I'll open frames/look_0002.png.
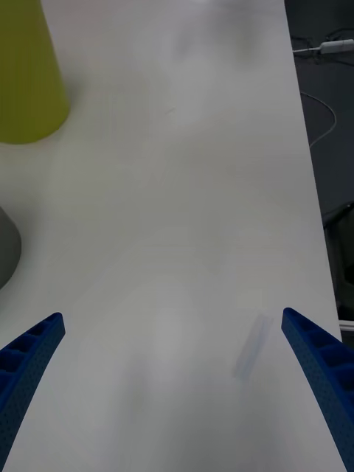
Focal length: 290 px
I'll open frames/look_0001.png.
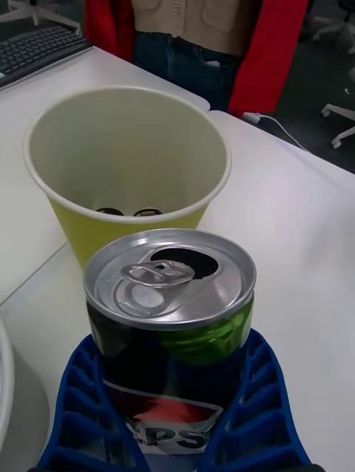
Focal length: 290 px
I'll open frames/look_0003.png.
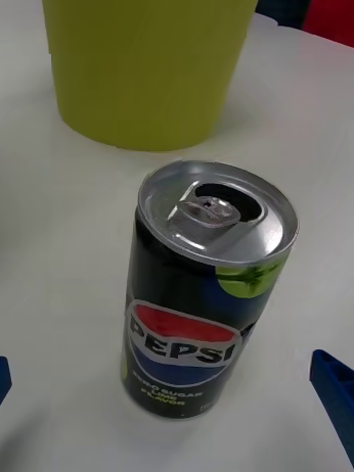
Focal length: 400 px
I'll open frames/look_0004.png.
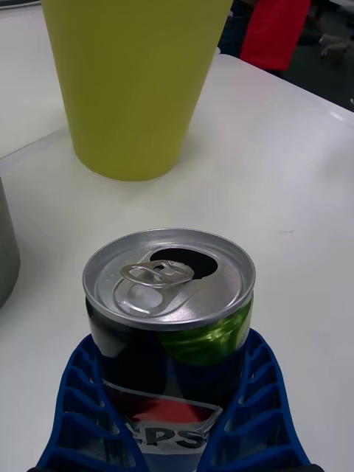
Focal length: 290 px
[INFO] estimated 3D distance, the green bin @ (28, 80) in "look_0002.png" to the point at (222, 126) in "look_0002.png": 12.3 inches.
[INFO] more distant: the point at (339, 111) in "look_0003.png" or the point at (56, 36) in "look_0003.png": The point at (339, 111) in "look_0003.png".
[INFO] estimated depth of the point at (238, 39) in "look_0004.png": 31.5 inches.
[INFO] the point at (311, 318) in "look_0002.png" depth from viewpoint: 14.4 inches.
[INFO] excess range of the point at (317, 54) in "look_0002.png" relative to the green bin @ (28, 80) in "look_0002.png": 59.8 inches.
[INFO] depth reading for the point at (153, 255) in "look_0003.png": 4.7 inches.
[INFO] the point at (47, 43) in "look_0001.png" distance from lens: 30.3 inches.
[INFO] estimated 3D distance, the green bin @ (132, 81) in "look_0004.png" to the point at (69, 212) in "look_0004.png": 6.5 inches.
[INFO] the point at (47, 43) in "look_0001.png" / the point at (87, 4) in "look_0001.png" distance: 6.5 inches.
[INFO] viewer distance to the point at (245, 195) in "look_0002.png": 17.5 inches.
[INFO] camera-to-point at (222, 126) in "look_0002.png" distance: 20.0 inches.
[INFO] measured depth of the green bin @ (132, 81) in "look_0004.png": 10.9 inches.
